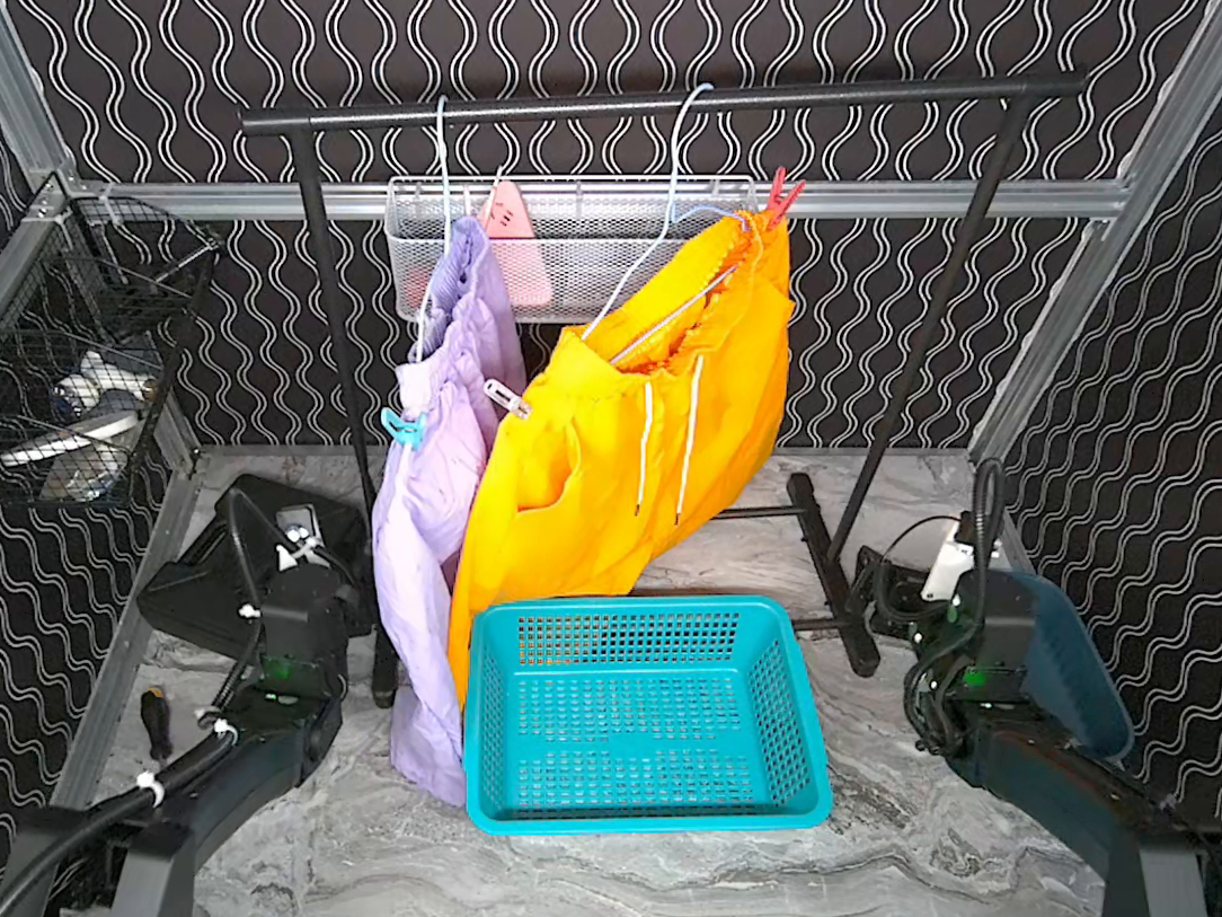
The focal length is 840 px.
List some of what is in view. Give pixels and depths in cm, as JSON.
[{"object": "red clothespin", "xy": [781, 203], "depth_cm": 79.3}, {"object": "white clothespin", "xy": [496, 390], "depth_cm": 63.4}, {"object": "orange shorts", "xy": [637, 437], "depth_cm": 80.6}, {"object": "pink object in basket", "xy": [517, 256], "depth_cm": 87.9}, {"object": "teal clothespin", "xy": [404, 430], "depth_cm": 57.6}, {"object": "teal plastic basket", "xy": [587, 715], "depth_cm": 97.2}]
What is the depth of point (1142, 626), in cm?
93.3
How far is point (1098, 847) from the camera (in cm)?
51.6
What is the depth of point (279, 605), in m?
0.672
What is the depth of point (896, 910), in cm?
83.7
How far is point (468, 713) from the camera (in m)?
0.857
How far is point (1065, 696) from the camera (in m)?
0.979
